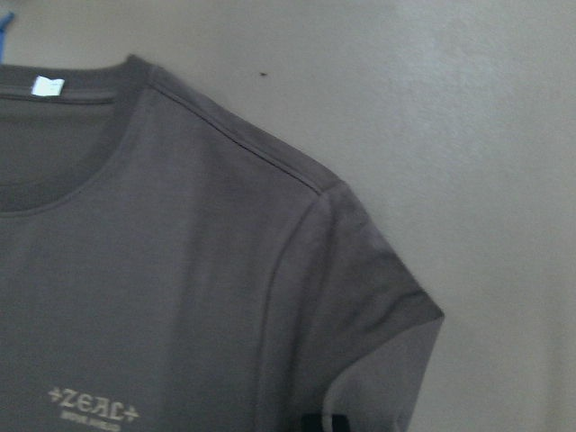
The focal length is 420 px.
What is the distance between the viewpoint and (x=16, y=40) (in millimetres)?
284

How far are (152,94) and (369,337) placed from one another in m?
0.20

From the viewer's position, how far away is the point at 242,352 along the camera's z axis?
235mm

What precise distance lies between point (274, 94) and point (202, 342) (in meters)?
0.15

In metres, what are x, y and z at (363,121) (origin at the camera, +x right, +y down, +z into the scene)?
(0.044, -0.056, 0.248)

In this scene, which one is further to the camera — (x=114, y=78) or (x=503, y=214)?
(x=114, y=78)

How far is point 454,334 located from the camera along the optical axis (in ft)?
0.74

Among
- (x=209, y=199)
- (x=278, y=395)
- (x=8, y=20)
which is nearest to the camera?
(x=278, y=395)

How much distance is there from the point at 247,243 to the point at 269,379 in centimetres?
7.7

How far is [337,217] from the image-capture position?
241mm

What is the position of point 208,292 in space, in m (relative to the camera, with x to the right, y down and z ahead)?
(-0.047, 0.046, 0.243)

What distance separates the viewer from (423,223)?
0.772 feet

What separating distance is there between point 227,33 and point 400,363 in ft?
0.73

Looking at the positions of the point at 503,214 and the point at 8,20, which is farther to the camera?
the point at 8,20

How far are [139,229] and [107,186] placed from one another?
0.04 meters

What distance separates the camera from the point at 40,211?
0.860 feet

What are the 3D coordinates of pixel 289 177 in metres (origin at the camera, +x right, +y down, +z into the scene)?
(0.000, -0.022, 0.248)

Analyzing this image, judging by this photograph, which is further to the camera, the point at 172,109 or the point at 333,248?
the point at 172,109

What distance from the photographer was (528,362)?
0.22 m

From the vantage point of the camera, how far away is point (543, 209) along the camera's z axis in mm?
229

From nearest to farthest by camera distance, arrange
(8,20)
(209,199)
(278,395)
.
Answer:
(278,395) < (209,199) < (8,20)

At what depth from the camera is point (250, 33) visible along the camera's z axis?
0.869 ft

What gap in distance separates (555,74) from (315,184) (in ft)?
0.50
